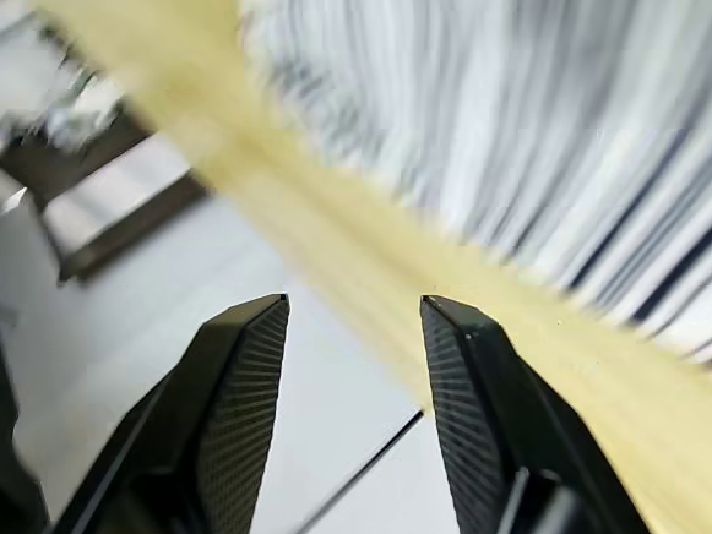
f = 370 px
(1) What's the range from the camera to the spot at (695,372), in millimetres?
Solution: 138 millimetres.
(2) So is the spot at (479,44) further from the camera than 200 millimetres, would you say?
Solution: No.
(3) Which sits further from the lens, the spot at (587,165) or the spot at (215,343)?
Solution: The spot at (587,165).
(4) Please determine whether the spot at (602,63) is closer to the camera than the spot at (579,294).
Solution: Yes.
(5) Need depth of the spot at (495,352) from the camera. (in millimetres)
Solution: 65 millimetres.
